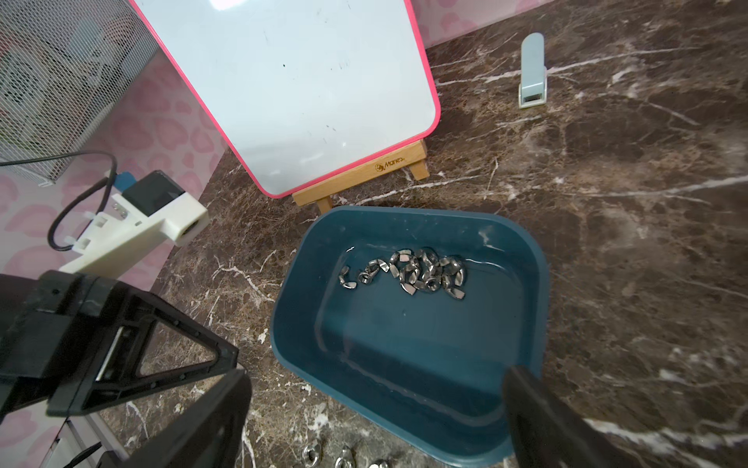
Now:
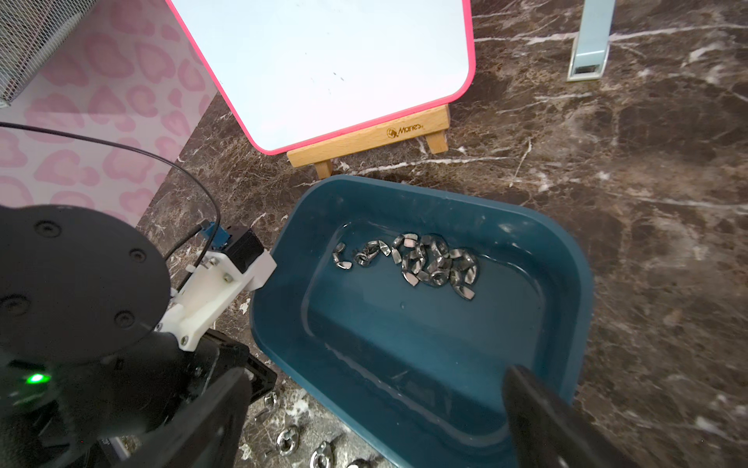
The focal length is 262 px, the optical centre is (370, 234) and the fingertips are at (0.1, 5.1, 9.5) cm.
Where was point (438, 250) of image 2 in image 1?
[429, 260]
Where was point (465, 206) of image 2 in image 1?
[448, 220]
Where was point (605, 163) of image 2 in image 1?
[559, 170]
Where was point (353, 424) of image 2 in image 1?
[377, 418]
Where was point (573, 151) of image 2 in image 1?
[532, 164]
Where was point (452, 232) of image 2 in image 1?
[439, 243]
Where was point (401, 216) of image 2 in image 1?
[395, 236]
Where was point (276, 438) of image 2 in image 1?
[300, 453]
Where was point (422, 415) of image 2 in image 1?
[431, 407]
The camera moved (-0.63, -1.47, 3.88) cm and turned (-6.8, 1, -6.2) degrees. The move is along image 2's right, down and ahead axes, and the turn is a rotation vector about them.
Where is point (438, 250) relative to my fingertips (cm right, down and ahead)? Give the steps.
Same point in image 1: (429, 260)
Lens distortion: small
With the camera's turn undone = (429, 260) rotated by (6.8, -1, 6.2) degrees = (422, 235)
Shift in x = 422 - 438 = -16 px
Pixels from centre = 422 - 370 = 52 px
Depth = (focal length · move right - pixels from centre · move ahead) / shift = (262 · (-0.63) - 52 · 3.88) / (-16) = (-165.06 - 201.76) / (-16) = -366.82 / (-16) = 22.9 cm
Right of the camera = (x - centre x) · depth / focal length = (438 - 370) · 22.9 / 262 = 5.9 cm
Down from the camera = (y - centre y) · depth / focal length = (250 - 234) · 22.9 / 262 = 1.4 cm
Offset = (right, down, depth) - fingertips = (5.9, 1.4, 22.9) - (0.1, 5.1, 9.5) = (5.8, -3.7, 13.4) cm
Between the fingers? no
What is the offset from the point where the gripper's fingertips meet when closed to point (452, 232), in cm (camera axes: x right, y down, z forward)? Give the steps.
Same point in image 1: (439, 243)
Lens distortion: small
With the camera's turn undone = (439, 243) rotated by (6.8, -1, 6.2) degrees = (435, 219)
Shift in x = 435 - 452 = -17 px
Pixels from centre = 435 - 370 = 65 px
Depth = (focal length · move right - pixels from centre · move ahead) / shift = (262 · (-0.63) - 65 · 3.88) / (-17) = (-165.06 - 252.2) / (-17) = -417.26 / (-17) = 24.5 cm
Right of the camera = (x - centre x) · depth / focal length = (452 - 370) · 24.5 / 262 = 7.7 cm
Down from the camera = (y - centre y) · depth / focal length = (232 - 234) · 24.5 / 262 = -0.2 cm
Offset = (right, down, depth) - fingertips = (7.7, -0.2, 24.5) - (0.1, 5.1, 9.5) = (7.6, -5.3, 15.0) cm
Between the fingers? no
